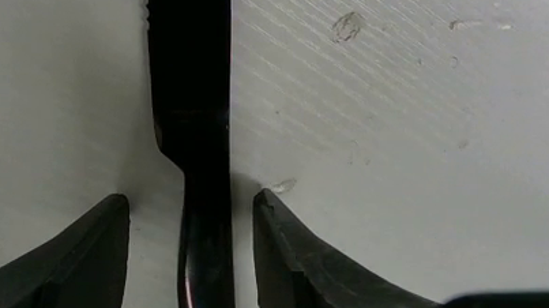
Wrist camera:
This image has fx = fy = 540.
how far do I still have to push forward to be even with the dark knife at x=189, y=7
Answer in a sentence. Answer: The remaining forward travel before the fingers are even with the dark knife at x=189, y=7 is 0.02 m.
